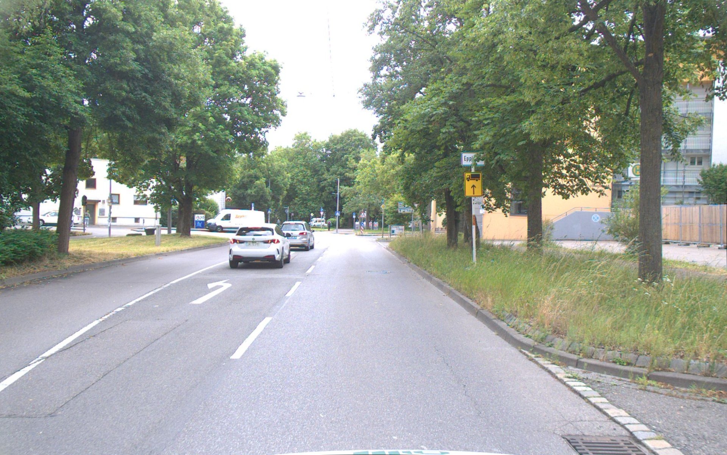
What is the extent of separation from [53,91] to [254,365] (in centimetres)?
1170

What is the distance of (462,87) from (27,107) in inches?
434

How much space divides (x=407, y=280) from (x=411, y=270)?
3648 millimetres

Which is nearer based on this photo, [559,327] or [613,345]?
[613,345]

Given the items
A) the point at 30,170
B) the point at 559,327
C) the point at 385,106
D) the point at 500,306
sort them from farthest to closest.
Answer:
the point at 385,106, the point at 30,170, the point at 500,306, the point at 559,327

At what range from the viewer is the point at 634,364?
6315 mm

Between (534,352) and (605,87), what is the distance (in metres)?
6.04

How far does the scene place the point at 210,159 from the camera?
3780 cm

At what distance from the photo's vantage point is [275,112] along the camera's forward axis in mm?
41108

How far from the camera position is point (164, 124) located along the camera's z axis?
828 inches

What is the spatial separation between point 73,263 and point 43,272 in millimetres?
2937

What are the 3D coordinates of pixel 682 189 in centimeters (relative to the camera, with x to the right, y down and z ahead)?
(2570, -267, 5022)

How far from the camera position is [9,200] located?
56.3 feet

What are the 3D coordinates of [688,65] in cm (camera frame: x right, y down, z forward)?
(597, -282, 1145)

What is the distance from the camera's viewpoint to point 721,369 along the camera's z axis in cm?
580

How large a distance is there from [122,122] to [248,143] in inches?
935

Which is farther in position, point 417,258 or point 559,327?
point 417,258

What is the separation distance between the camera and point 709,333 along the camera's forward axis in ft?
20.9

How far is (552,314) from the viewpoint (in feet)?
26.1

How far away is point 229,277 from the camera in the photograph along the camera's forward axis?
17503 mm

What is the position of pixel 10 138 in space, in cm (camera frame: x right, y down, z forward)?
(-894, -203, 1523)

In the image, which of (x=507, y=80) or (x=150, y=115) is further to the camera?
(x=150, y=115)

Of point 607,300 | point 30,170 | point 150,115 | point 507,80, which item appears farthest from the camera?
point 150,115
